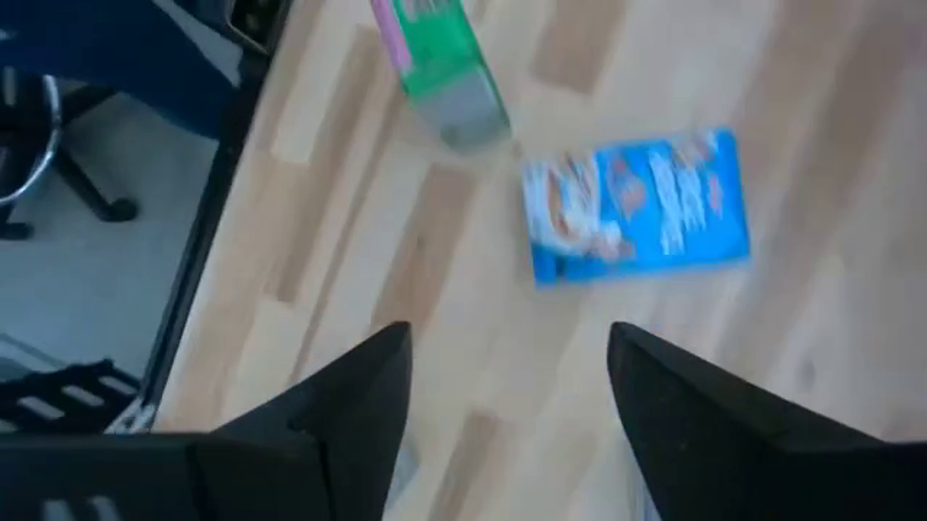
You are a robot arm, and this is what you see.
Could you tell me the side and height adjustment to line the gripper up with the green box near 435,60? -> Left by 25 millimeters, then up by 66 millimeters
Estimate how far the blue box near 638,210 sits to the left or right of the gripper tips. -> Right by 86 millimeters
gripper pushed 80 millimeters where it points... still short of the green box near 435,60? -> Yes
